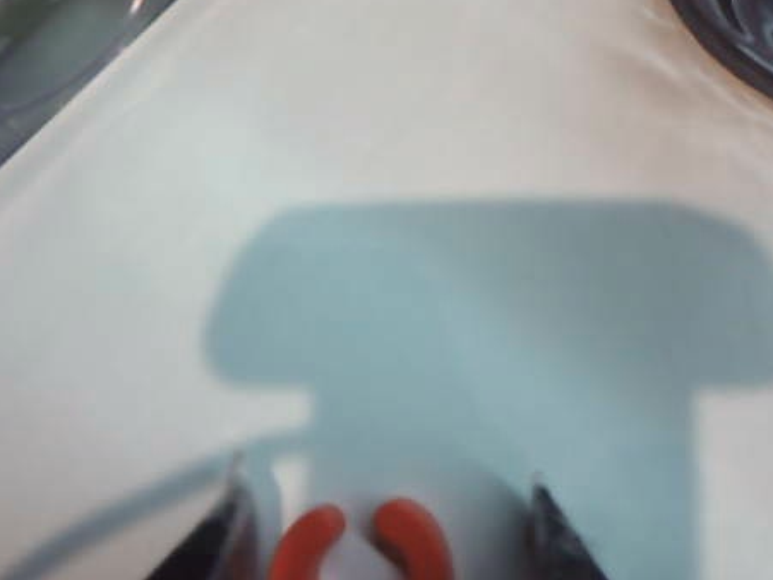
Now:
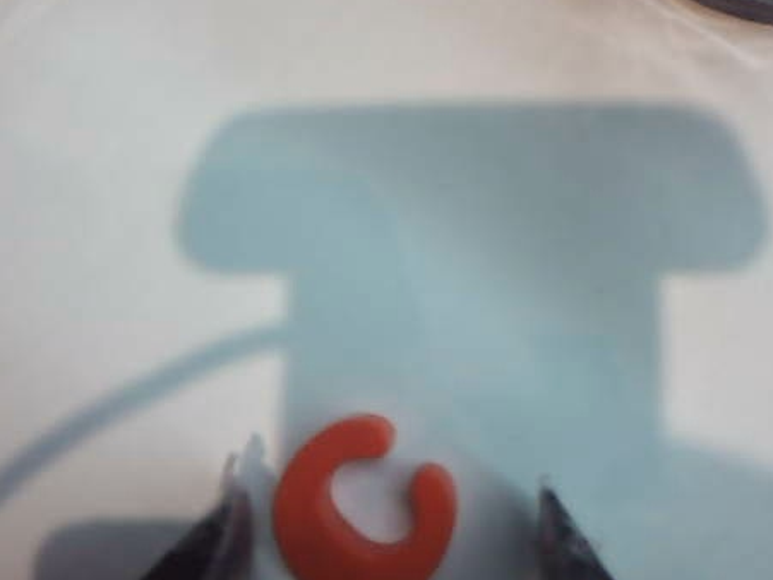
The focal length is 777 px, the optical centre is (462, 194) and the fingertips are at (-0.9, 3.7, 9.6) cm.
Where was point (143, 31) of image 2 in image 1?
[228, 119]
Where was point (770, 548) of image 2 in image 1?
out of view
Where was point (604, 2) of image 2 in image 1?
[686, 101]
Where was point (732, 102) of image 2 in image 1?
out of view
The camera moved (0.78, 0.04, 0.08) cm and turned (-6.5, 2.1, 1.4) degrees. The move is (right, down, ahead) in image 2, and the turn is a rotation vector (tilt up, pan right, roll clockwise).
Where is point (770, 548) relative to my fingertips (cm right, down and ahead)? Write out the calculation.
Same point in image 1: out of view, so can't triangulate
Depth by eye ≈ 10.5 cm
Right of the camera = (x − centre x) × depth / focal length = (770 − 462) × 10.5 / 777 = 4.2 cm
Down from the camera = (y − centre y) × depth / focal length = (548 − 194) × 10.5 / 777 = 4.8 cm
From the fingertips = (right, down, depth) − fingertips = (4.2, 4.8, 10.5) − (-0.9, 3.7, 9.6) = (5.1, 1.1, 0.9) cm
Between the fingers? no
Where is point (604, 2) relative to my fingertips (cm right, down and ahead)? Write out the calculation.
Same point in image 1: (686, 101)
Lens distortion: small
Without the rotation = (686, 101) rotated by (6.5, -2.1, -1.4) degrees = (656, 6)
Shift in x = 656 − 604 = 52 px
Pixels from centre = 656 − 462 = 194 px
Depth = (focal length × move right − pixels from centre × move ahead) / shift = (777 × 0.78 − 194 × 0.08) / 52 = (606.06 − 15.52) / 52 = 590.54 / 52 = 11.4 cm
Right of the camera = (x − centre x) × depth / focal length = (604 − 462) × 11.4 / 777 = 2.1 cm
Down from the camera = (y − centre y) × depth / focal length = (2 − 194) × 11.4 / 777 = -2.8 cm
From the fingertips = (right, down, depth) − fingertips = (2.1, -2.8, 11.4) − (-0.9, 3.7, 9.6) = (3.0, -6.5, 1.8) cm
Between the fingers? no
